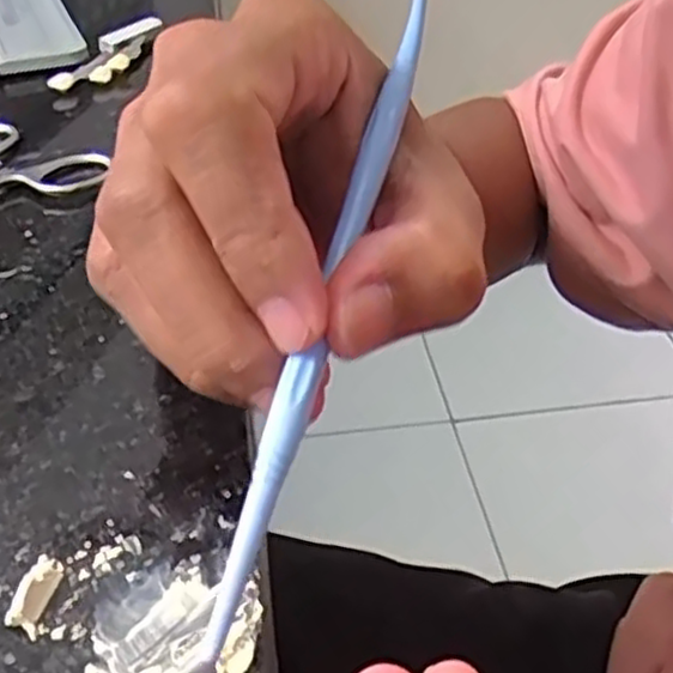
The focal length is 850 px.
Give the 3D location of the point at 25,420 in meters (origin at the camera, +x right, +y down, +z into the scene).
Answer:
(-0.069, 0.019, 0.188)

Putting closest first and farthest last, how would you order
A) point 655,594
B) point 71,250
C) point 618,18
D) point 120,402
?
point 120,402
point 71,250
point 618,18
point 655,594

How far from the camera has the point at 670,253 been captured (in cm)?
36.2

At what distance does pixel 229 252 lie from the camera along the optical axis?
14.5 cm

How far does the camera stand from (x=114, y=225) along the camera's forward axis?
5.85 inches

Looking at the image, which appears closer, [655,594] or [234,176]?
[234,176]

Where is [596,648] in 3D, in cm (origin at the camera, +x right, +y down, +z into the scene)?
(13.4, 16.1, 44.3)

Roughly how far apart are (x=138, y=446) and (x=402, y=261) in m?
0.071

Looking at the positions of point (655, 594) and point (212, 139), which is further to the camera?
point (655, 594)

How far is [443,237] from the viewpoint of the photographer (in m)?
0.159

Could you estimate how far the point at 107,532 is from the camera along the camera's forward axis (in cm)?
16.3

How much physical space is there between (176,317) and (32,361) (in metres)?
0.071

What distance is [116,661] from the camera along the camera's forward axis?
0.466 feet

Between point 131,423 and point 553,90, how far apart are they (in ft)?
0.979

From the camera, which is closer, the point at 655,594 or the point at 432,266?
the point at 432,266

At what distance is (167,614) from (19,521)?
38 mm

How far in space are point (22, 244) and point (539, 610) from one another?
34.8 centimetres

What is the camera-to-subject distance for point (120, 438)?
0.605ft

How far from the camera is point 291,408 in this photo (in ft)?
0.482

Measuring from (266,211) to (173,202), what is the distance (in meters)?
0.018

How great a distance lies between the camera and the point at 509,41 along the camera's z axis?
1700 mm

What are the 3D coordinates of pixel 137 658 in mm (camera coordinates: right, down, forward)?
(-34, 54, 142)

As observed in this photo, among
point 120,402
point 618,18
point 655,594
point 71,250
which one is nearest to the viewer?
point 120,402
